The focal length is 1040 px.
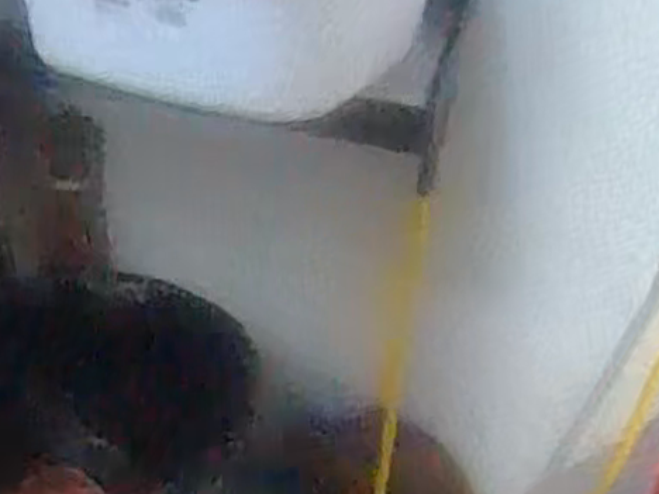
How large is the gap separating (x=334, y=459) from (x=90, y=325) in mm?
548

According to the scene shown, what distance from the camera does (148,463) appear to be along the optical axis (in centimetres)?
145.1

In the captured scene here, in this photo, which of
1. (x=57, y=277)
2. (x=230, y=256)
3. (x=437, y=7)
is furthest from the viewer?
(x=230, y=256)

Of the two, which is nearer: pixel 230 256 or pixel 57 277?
pixel 57 277

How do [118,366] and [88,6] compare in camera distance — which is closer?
[88,6]

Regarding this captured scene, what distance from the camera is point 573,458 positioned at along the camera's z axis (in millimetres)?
1548

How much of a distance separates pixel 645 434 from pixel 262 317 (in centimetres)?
65.7

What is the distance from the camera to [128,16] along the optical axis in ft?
2.82

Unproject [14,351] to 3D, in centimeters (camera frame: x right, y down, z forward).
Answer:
(-42.8, 14.2, 140.1)

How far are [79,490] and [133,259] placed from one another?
1.437ft

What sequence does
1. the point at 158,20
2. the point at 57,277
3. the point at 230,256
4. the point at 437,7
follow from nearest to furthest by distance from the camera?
1. the point at 158,20
2. the point at 437,7
3. the point at 57,277
4. the point at 230,256

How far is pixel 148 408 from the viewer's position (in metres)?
1.44

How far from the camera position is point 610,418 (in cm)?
148.1

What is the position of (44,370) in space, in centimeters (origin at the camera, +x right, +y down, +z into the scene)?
(-39.3, 17.1, 141.8)

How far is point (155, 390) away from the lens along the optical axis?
4.696 feet

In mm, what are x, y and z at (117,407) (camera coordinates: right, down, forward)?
(-299, 227, 1453)

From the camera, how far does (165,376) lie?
1425 mm

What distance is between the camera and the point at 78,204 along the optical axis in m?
1.32

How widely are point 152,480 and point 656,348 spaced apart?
2.345 feet

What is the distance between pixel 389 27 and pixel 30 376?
2.249ft

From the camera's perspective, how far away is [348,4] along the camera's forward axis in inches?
43.66

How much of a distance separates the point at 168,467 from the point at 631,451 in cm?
65.8

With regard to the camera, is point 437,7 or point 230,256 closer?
point 437,7
